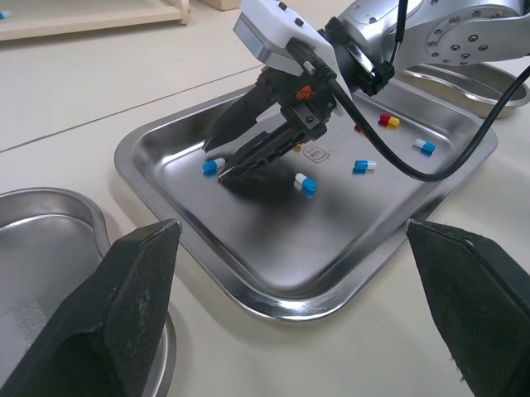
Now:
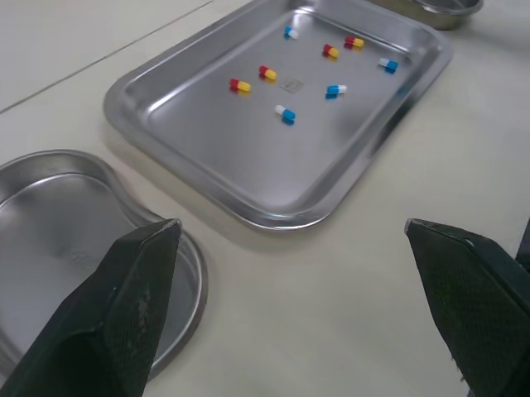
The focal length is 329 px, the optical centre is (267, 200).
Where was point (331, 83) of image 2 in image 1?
[360, 157]
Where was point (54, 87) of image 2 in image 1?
[80, 129]
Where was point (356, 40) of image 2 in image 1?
[392, 119]
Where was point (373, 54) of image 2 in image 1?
[409, 134]
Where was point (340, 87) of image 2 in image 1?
[370, 163]
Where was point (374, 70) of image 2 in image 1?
[409, 150]
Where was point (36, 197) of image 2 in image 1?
[19, 236]
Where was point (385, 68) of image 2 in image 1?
[421, 149]
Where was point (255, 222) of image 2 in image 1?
[248, 304]
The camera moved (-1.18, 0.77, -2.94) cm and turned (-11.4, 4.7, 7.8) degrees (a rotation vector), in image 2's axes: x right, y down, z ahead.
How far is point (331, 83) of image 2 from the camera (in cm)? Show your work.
Match in image 1: (360, 157)
Lens distortion: small
Corrected for the turn = (360, 157) rotated by (11.4, -4.7, -7.8) degrees = (324, 78)
Shift in x = 324 - 331 = -7 px, too small to triangulate
Depth ≈ 32.0 cm
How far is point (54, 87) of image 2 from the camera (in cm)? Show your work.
Match in image 1: (80, 129)
Lens distortion: small
Corrected for the turn = (80, 129) rotated by (11.4, -4.7, -7.8) degrees = (16, 82)
Shift in x = 16 - 54 = -38 px
Pixels from centre = 16 - 267 = -251 px
Depth = (focal length × move right - pixels from centre × move ahead) / shift = (329 × (-1.18) - (-251) × (-2.94)) / (-38) = (-388.22 - 737.94) / (-38) = -1126.16 / (-38) = 29.6 cm
